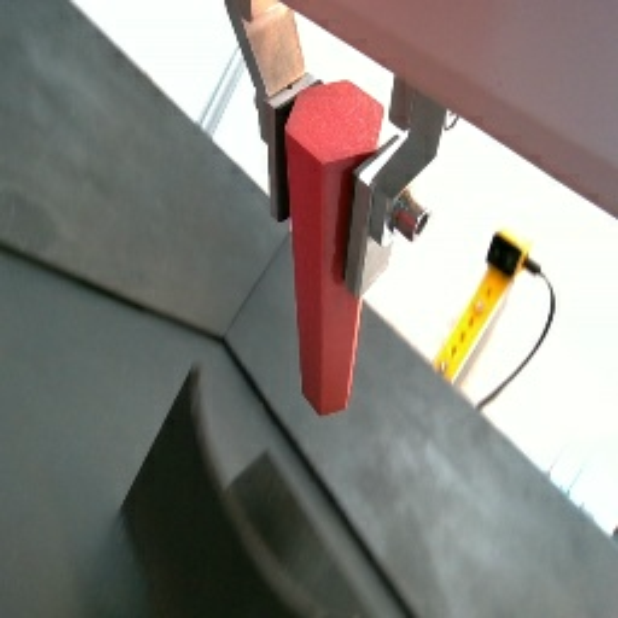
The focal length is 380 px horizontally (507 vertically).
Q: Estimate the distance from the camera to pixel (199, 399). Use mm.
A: I'd estimate 198 mm.
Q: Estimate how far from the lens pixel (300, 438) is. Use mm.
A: Roughly 419 mm.
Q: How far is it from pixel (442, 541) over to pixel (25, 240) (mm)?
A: About 426 mm.
